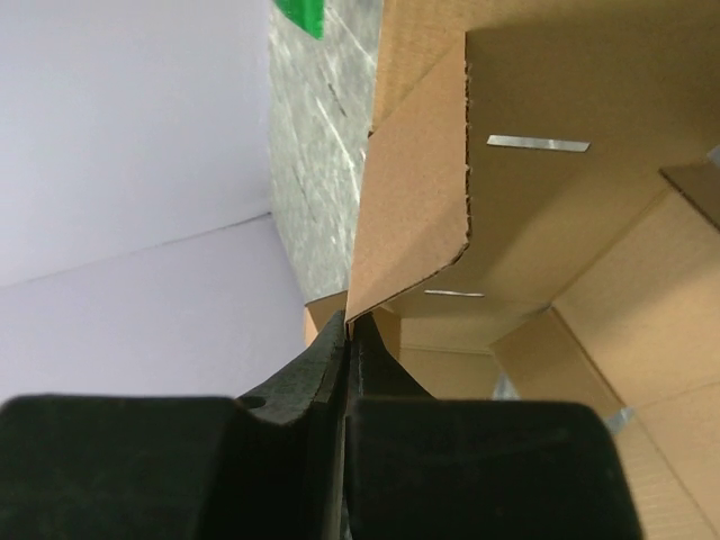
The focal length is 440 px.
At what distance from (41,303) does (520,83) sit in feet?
3.11

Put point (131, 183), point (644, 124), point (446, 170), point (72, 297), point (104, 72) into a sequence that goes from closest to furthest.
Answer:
point (446, 170) < point (644, 124) < point (104, 72) < point (131, 183) < point (72, 297)

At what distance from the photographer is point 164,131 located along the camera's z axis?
0.66 meters

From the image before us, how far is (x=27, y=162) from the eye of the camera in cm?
60.8

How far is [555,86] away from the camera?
0.376 ft

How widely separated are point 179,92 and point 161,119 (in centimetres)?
5.6

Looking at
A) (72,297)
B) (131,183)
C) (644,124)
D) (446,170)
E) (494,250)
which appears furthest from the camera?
(72,297)

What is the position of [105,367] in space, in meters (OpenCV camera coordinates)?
(-0.468, 0.177, 0.778)

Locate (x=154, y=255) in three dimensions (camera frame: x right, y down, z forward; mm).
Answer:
(-430, -23, 884)

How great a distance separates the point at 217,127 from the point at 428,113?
0.68 meters

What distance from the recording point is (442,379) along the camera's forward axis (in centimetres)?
27.9

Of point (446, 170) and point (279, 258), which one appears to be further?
point (279, 258)

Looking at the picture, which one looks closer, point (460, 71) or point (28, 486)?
point (28, 486)

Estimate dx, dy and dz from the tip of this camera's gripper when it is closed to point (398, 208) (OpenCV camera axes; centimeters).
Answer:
(1.2, -3.2, -4.5)

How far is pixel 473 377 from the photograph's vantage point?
11.11 inches

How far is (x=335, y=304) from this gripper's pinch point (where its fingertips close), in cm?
38.2

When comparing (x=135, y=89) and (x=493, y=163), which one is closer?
(x=493, y=163)

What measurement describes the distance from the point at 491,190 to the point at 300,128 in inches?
17.49

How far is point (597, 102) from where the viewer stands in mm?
121

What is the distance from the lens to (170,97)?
617 mm

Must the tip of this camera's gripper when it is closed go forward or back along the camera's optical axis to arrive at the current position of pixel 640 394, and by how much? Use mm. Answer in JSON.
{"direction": "forward", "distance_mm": 34}

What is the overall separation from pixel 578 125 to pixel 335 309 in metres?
0.42

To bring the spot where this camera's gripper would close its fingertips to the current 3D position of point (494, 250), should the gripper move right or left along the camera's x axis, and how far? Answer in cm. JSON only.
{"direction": "right", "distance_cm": 5.7}

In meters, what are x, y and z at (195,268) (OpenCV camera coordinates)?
(-0.349, 0.002, 0.888)

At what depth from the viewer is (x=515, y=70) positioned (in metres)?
0.11

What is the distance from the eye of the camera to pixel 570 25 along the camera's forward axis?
10.1cm

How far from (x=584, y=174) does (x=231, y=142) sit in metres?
0.69
